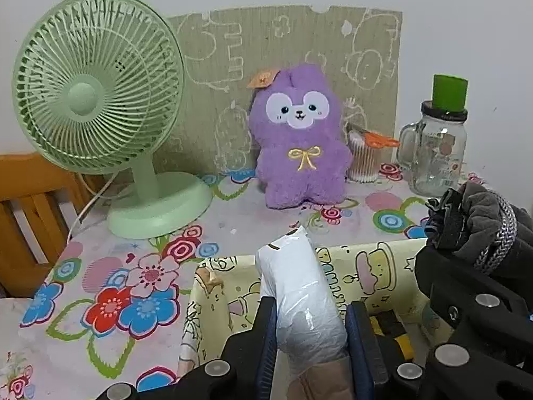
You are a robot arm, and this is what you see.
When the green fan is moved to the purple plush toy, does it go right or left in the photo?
right
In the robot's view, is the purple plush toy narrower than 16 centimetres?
yes
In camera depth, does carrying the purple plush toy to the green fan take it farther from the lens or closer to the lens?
closer
